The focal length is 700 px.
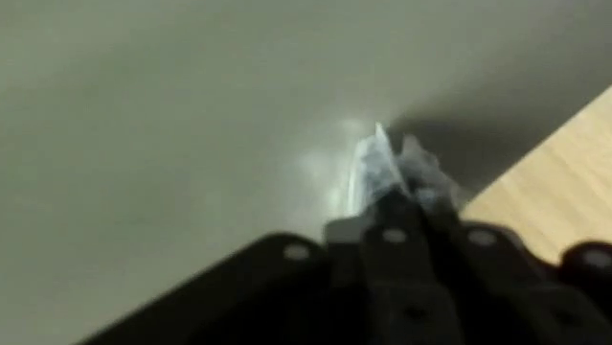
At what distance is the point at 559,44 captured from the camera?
8.02 inches

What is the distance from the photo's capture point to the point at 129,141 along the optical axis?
150 millimetres

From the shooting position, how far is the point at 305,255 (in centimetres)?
11.9

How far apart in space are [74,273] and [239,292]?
0.062 meters

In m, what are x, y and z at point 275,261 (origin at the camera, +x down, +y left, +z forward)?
(0.015, 0.005, 0.117)

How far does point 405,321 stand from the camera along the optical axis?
0.320ft

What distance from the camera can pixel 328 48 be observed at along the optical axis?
0.167 meters

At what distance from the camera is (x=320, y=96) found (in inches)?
6.72

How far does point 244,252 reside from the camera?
0.121 metres

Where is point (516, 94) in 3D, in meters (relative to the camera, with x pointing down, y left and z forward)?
(-0.022, -0.059, 0.202)

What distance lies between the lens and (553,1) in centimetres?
19.7

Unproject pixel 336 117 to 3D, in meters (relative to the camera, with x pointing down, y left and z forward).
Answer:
(-0.014, -0.007, 0.175)

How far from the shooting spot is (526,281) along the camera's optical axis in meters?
0.115
